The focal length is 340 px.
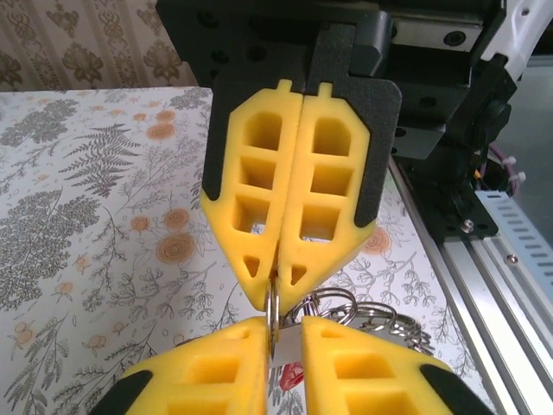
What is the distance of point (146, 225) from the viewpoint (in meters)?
0.36

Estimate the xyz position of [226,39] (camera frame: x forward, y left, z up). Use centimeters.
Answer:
(10.6, 1.7, 5.4)

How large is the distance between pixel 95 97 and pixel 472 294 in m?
0.60

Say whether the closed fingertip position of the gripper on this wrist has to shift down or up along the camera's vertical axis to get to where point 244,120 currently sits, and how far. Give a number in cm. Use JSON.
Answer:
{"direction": "up", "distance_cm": 5.9}

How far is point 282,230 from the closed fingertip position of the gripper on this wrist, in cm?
2.8

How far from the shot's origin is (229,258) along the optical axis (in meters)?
0.10

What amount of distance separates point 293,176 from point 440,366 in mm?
56

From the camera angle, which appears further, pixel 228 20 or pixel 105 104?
pixel 105 104

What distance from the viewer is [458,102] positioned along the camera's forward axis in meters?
0.12

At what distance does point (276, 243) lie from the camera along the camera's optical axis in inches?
3.77

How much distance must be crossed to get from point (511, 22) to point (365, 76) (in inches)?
11.03

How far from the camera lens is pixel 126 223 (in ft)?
1.20

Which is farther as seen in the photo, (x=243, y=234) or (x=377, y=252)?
(x=377, y=252)

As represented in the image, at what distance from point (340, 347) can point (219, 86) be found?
76 millimetres

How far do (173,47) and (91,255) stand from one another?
0.41 metres

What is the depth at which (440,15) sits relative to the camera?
9.9 cm

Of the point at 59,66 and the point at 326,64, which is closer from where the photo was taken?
the point at 326,64

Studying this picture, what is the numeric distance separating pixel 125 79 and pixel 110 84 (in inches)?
1.30

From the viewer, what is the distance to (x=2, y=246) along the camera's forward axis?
0.34 m

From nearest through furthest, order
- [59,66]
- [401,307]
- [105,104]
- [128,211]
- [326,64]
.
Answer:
1. [326,64]
2. [401,307]
3. [128,211]
4. [105,104]
5. [59,66]

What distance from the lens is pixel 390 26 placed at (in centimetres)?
9.4

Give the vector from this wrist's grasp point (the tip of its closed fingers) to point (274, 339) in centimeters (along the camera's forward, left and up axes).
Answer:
(0.2, 0.3, -0.3)

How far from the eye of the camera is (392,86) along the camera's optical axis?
0.09 metres

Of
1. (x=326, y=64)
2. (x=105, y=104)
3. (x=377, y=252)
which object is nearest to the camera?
(x=326, y=64)

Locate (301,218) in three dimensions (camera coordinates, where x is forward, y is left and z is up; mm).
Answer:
(95, -6, -3)

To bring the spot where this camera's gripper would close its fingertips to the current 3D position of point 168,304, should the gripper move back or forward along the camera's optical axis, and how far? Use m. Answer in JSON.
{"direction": "forward", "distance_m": 0.207}

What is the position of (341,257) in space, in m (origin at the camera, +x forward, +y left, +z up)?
(0.094, -0.017, -0.014)
